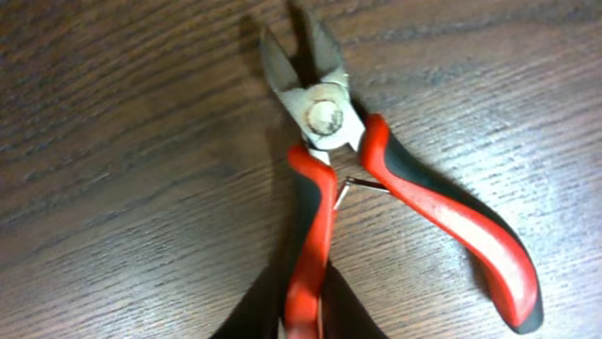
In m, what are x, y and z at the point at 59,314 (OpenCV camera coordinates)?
(-0.081, 0.049, 0.103)

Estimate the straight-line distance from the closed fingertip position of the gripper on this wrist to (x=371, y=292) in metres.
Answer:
0.025

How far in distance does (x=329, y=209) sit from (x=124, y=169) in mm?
57

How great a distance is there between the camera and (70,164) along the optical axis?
83 mm

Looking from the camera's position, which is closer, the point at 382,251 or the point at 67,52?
the point at 67,52

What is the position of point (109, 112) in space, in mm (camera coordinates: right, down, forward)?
(-49, -14, 78)

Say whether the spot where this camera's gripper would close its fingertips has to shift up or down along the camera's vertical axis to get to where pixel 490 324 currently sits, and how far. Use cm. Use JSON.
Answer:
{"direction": "down", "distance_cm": 1.9}

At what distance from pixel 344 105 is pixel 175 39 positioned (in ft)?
0.141

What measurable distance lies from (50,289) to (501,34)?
15.0 cm

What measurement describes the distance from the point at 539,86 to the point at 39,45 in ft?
0.402

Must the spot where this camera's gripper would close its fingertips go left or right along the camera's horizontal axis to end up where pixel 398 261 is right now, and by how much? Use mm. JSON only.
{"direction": "right", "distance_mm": 31}

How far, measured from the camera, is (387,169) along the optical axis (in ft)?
0.242

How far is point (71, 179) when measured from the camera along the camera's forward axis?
8.5cm

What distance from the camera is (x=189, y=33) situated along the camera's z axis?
71 millimetres

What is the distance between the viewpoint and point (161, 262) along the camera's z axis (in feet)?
0.311

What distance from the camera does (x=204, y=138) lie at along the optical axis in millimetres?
80

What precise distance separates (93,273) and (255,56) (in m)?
0.085

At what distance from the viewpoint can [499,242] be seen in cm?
8.1

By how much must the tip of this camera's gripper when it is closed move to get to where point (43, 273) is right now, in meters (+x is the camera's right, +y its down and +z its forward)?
(-0.081, -0.001, 0.002)

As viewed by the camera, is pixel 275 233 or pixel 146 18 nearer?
pixel 146 18

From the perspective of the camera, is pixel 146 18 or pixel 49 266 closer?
pixel 146 18

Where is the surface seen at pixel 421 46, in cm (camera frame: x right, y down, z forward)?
(2.9, -2.9, 7.2)

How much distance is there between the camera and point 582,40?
72 millimetres

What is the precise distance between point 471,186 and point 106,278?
0.377 feet

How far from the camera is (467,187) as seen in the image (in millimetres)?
86
